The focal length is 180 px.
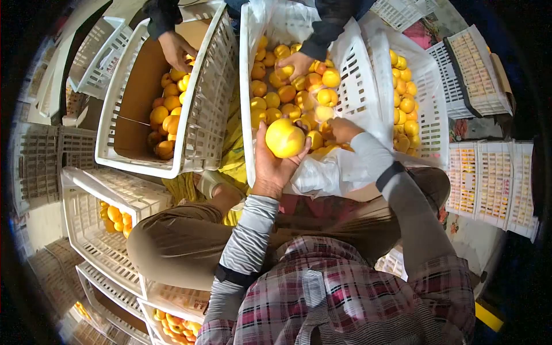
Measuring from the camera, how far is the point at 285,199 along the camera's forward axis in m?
0.666

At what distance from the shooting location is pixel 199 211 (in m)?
0.351

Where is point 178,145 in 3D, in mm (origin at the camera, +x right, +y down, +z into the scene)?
(-197, -64, 310)

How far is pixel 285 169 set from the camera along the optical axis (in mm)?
321

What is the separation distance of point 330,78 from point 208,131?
422mm

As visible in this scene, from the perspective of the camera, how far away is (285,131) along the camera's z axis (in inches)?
11.14

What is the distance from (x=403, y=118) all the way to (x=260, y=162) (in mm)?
619

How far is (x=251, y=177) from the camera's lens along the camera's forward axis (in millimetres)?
342

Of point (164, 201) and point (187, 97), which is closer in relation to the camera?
point (187, 97)

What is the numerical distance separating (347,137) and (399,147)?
309mm

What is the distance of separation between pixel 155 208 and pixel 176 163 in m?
0.236

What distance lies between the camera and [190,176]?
23.45 inches

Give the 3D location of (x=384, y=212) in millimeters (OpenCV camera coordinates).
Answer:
(268, 86, 373)

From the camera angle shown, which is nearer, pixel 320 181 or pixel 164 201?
pixel 320 181

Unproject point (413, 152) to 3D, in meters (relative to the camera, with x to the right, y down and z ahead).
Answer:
(0.562, -0.103, 0.561)

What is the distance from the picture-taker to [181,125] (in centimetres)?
30.7

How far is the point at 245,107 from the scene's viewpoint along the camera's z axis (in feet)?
1.076

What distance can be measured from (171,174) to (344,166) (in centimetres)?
37.8

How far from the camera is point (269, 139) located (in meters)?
0.306

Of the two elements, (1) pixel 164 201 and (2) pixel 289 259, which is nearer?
(2) pixel 289 259

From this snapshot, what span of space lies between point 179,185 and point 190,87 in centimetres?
41.6
